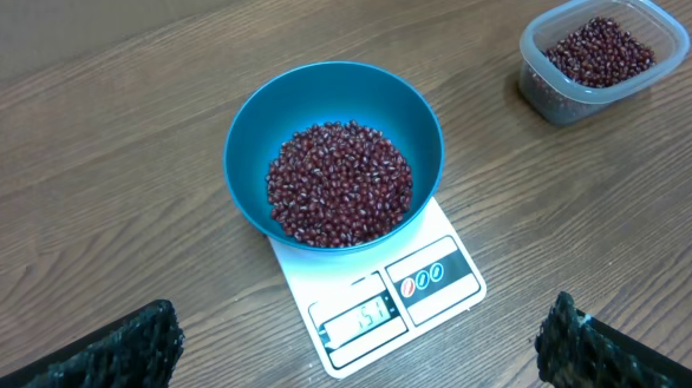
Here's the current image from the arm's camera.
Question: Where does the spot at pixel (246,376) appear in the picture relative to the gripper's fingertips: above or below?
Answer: Below.

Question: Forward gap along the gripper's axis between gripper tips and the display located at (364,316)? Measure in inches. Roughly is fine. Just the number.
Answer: 7

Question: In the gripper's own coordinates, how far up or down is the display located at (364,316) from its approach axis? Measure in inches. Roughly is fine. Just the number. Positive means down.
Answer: 7

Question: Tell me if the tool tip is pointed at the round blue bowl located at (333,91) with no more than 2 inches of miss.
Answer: Yes.

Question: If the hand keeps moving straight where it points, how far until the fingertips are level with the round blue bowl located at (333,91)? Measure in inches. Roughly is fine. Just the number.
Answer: 11

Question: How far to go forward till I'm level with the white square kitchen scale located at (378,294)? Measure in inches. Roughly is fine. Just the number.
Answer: 7

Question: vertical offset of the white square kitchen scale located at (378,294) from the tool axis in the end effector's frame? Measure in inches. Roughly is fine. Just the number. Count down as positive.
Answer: 6

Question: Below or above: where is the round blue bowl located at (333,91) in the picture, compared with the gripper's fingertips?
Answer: Above.

